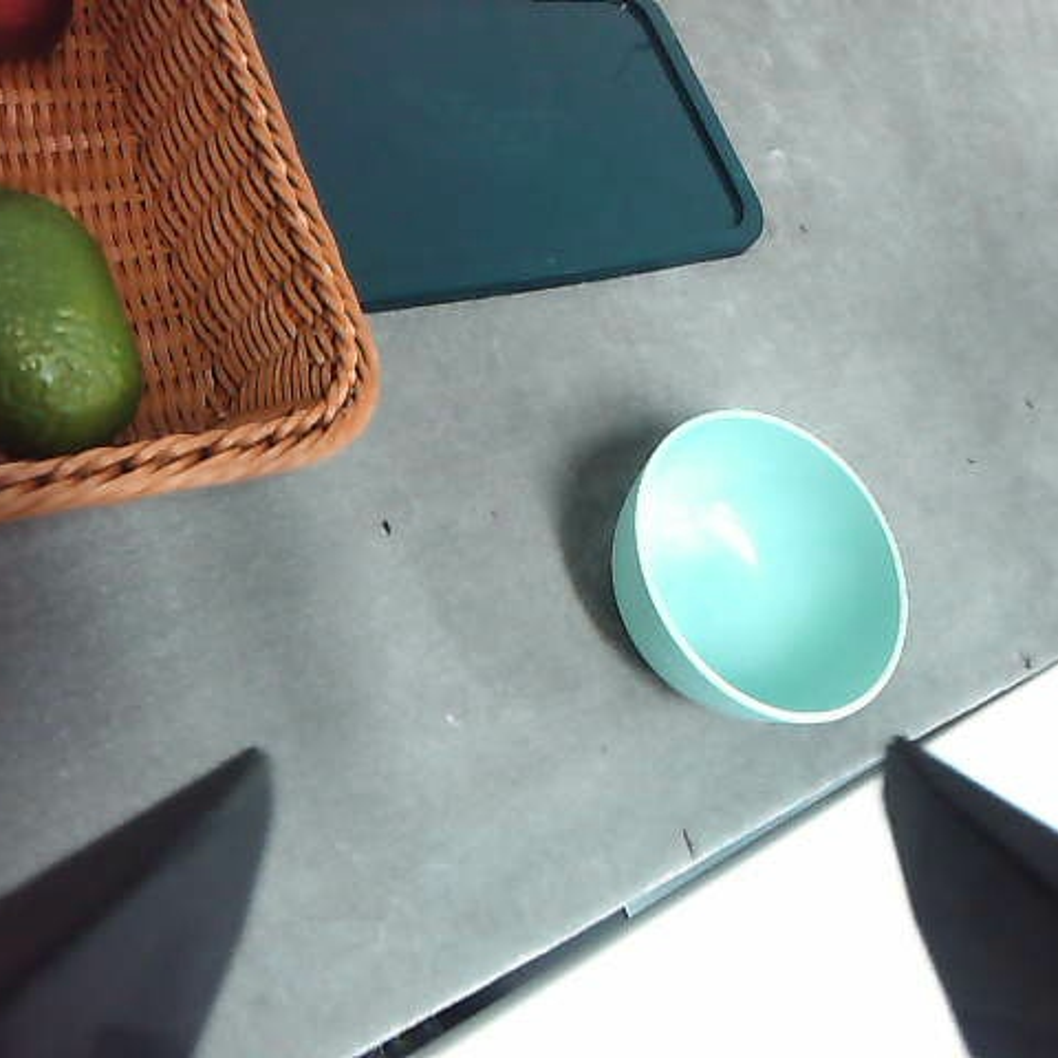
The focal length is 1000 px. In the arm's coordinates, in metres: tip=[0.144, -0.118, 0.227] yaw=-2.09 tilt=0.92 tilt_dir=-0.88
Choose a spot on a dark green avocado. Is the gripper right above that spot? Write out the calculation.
Dark green avocado: pixel (25, 320)
Where the gripper would land: (282, 940)
Gap right in the image ≈ -0.097 m
Gap up in the image ≈ 0.142 m
Image right, in the arm's axes = (cos(yaw), sin(yaw)) = (cos(-2.09), sin(-2.09)) = (-0.496, -0.868)
Image up, in the arm's axes = (-sin(yaw), cos(yaw)) = (0.868, -0.496)
Move = gap right * image right + gap up * image up = -0.097 * (-0.496, -0.868) + 0.142 * (0.868, -0.496) = (0.171, 0.014) m
Goal = tip + move = (0.144, -0.118) + (0.171, 0.014) = (0.315, -0.104) m
Distance to move = sqrt(0.171^2 + 0.014^2) = 0.172 m
Lined up (within 0.02 m)? 0.172 >= 0.02, so no
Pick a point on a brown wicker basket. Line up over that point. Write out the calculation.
Brown wicker basket: pixel (281, 243)
Where the gripper would land: (282, 940)
Gap right in the image ≈ -0.038 m
Gap up in the image ≈ 0.198 m
Image right, in the arm's axes = (cos(yaw), sin(yaw)) = (cos(-2.09), sin(-2.09)) = (-0.496, -0.868)
Image up, in the arm's axes = (-sin(yaw), cos(yaw)) = (0.868, -0.496)
Move = gap right * image right + gap up * image up = -0.038 * (-0.496, -0.868) + 0.198 * (0.868, -0.496) = (0.191, -0.065) m
Goal = tip + move = (0.144, -0.118) + (0.191, -0.065) = (0.335, -0.183) m
Distance to move = sqrt(0.191^2 + (-0.065)^2) = 0.202 m
Lined up before moving (within 0.02 m)? 0.202 >= 0.02, so no
